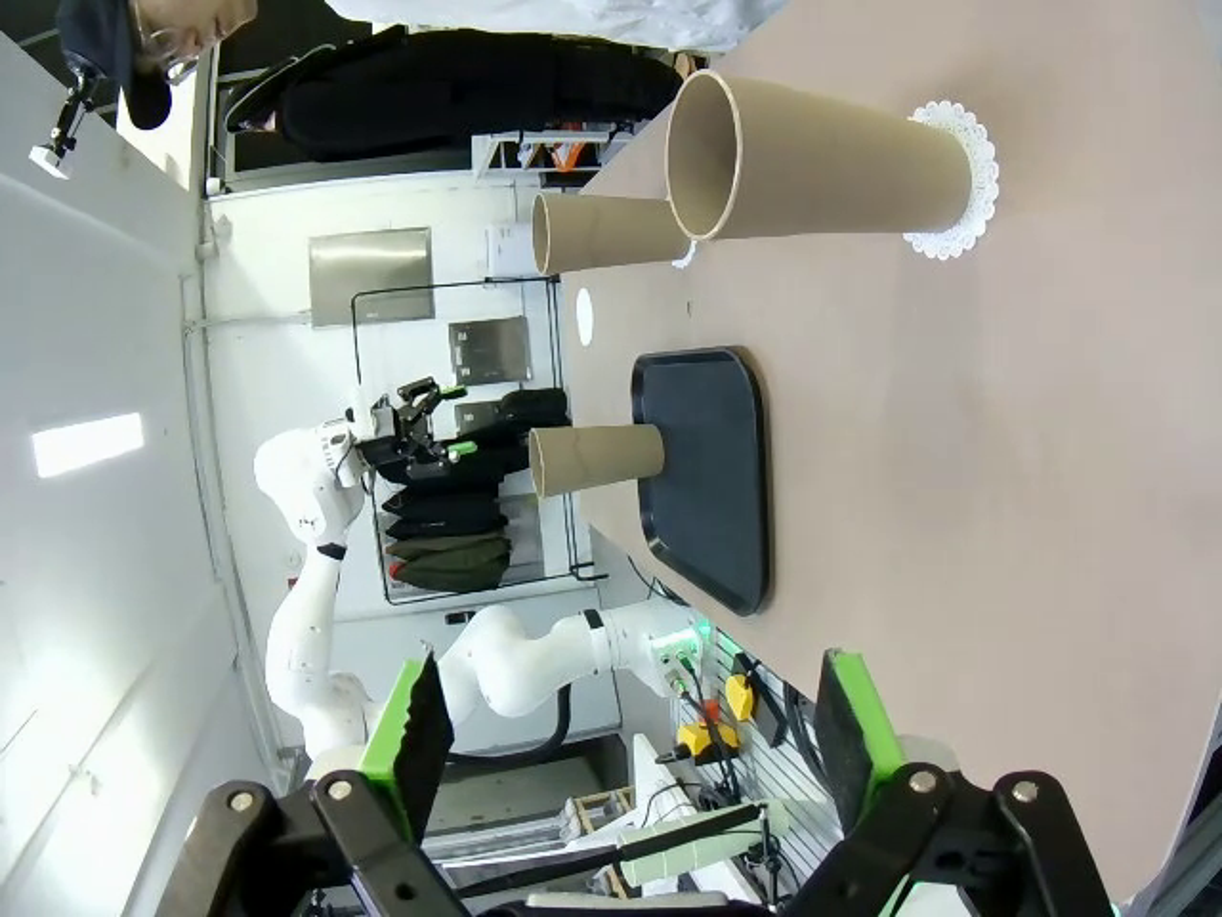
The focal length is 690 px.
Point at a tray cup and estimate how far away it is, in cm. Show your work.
Pixel: (596, 461)
Endpoints: (594, 426), (598, 485)
Apparent size = √((598 - 594)² + (485 - 426)²) = 59 px
Real size ≈ 7.1 cm
Depth = focal length × real size / apparent size = 690 × 7.1 / 59 = 83.0 cm
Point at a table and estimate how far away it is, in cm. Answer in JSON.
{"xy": [1032, 476], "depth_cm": 32.7}
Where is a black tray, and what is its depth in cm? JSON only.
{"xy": [705, 476], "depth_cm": 74.4}
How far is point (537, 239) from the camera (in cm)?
70.5
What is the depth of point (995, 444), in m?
0.352
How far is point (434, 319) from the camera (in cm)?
438.5
